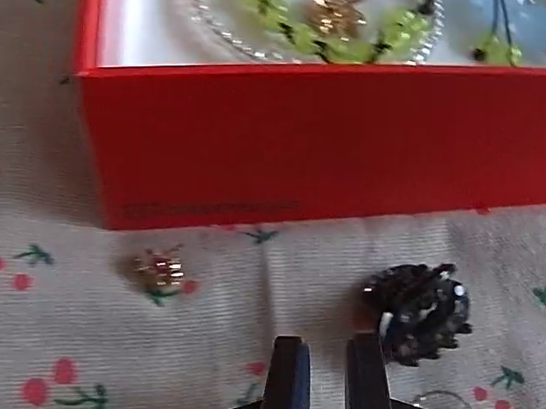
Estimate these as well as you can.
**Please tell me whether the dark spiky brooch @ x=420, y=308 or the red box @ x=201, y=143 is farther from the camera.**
dark spiky brooch

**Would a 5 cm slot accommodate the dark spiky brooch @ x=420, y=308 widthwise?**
yes

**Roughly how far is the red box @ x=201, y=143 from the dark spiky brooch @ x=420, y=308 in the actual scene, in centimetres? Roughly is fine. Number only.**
6

